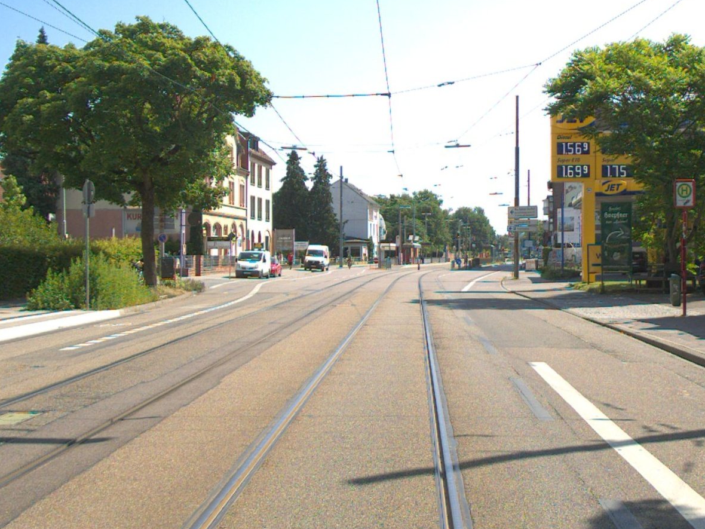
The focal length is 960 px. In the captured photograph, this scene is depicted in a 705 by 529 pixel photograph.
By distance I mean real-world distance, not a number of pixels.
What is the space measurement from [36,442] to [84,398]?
263 centimetres

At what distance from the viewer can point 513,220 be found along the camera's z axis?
60834mm

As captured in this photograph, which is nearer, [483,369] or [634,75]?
[483,369]

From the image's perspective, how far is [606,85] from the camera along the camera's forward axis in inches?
1195

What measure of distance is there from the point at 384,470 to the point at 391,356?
805 cm

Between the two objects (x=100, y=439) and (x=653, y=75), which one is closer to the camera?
(x=100, y=439)

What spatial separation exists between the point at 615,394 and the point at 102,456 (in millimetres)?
5713

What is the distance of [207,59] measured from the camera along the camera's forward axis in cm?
3215

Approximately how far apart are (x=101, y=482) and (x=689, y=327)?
581 inches

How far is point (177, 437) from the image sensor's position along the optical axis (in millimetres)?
8602

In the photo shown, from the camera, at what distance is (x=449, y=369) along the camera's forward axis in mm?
13231

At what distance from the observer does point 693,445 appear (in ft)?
25.9

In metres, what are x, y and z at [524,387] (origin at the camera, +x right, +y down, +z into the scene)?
(2.04, 1.39, 11.37)

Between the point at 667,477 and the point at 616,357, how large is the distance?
8.35 metres

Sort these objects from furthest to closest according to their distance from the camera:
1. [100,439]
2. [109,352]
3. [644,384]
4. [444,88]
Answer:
[444,88] > [109,352] > [644,384] > [100,439]

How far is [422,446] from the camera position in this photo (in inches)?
312

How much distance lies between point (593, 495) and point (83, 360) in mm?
11071

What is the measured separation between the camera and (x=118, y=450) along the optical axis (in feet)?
26.3

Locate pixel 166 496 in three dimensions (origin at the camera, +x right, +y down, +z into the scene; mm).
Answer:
(-1210, 1446, 6477)

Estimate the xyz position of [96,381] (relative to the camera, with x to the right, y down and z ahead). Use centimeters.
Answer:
(-327, 143, 1275)

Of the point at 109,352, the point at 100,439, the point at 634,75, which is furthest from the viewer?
the point at 634,75

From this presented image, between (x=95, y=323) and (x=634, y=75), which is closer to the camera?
(x=95, y=323)

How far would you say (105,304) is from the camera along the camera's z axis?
90.1ft
